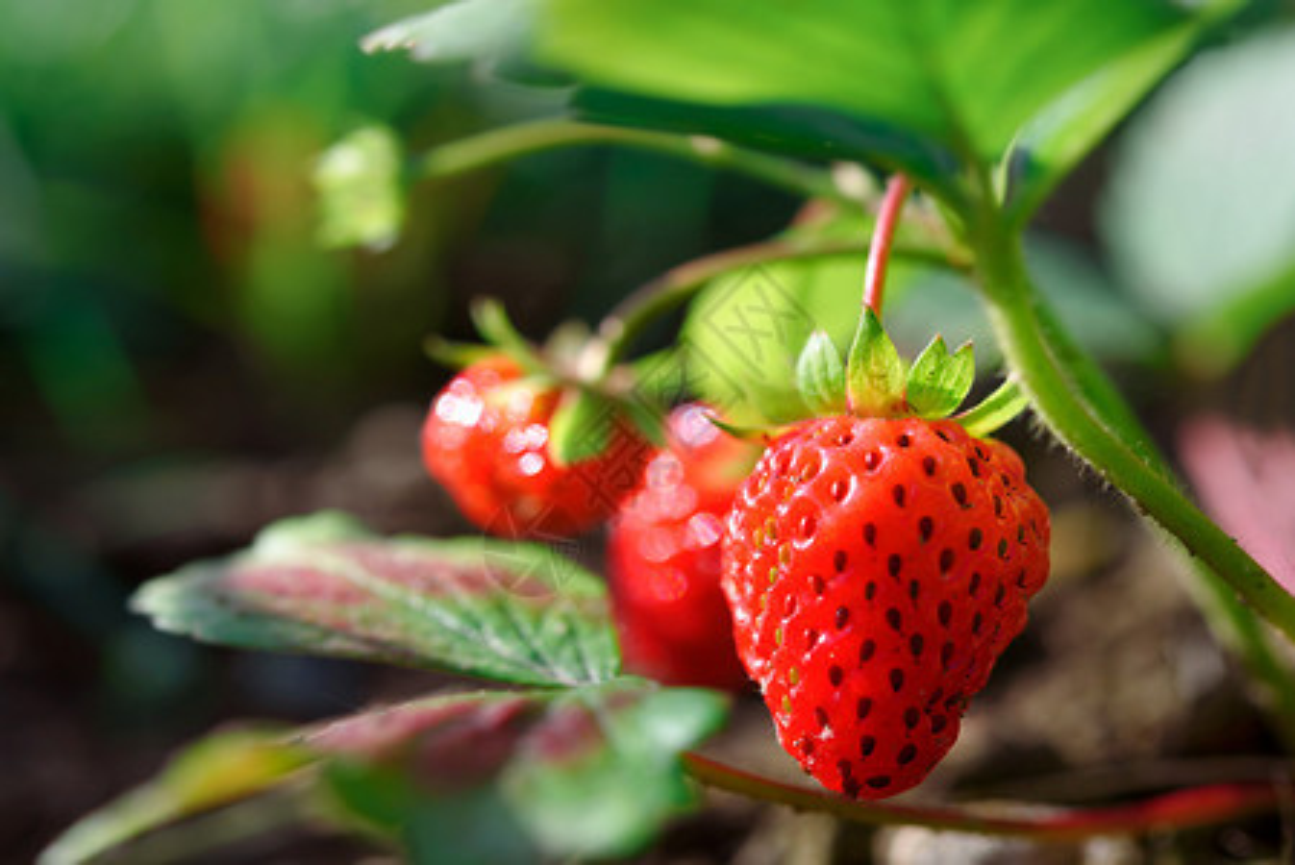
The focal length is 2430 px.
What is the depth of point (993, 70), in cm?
20.1
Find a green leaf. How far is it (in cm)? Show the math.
Pixel: (399, 601)
Edge pixels: (151, 583), (607, 624)
Size in pixels = √((607 - 151)² + (624 - 583)²) = 458 px
True size ≈ 4.2 cm
Depth = focal length · true size / size in pixels = 2430 · 4.2 / 458 = 22.3 cm
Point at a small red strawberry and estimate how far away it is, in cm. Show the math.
Pixel: (881, 569)
Edge pixels: (858, 794), (869, 315)
Size in pixels = √((869 - 858)² + (794 - 315)²) = 479 px
True size ≈ 3.8 cm
Depth = focal length · true size / size in pixels = 2430 · 3.8 / 479 = 19.3 cm
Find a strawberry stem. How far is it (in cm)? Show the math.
Pixel: (1013, 823)
Edge pixels: (684, 765), (1279, 805)
Size in pixels = √((1279 - 684)² + (805 - 765)²) = 596 px
True size ≈ 6.0 cm
Depth = focal length · true size / size in pixels = 2430 · 6.0 / 596 = 24.5 cm
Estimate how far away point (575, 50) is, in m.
0.19
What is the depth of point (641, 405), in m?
0.24
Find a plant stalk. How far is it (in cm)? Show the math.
Pixel: (624, 139)
Edge pixels: (416, 157), (855, 203)
Size in pixels = √((855 - 416)² + (203 - 157)²) = 441 px
True size ≈ 4.6 cm
Depth = focal length · true size / size in pixels = 2430 · 4.6 / 441 = 25.3 cm
